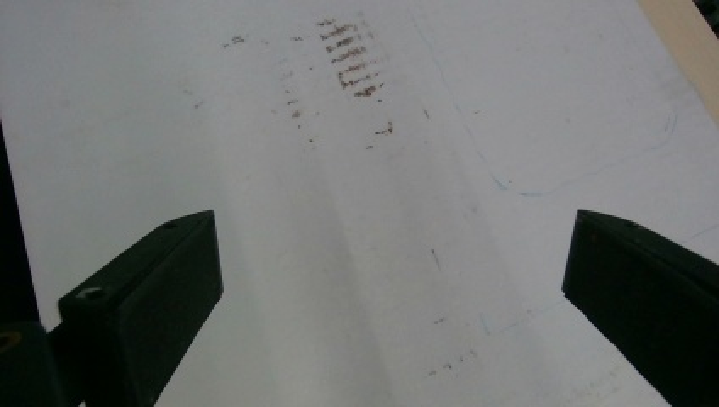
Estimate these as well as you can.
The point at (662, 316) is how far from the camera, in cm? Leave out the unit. 7.0
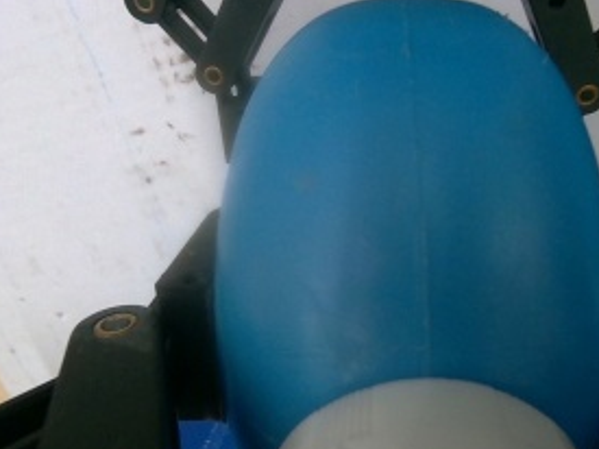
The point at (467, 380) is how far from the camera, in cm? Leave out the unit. 6.2
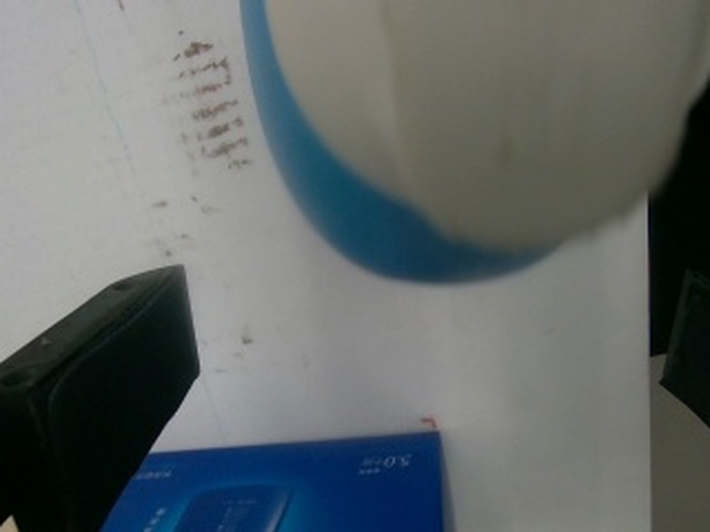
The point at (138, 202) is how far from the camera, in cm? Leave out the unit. 30.9
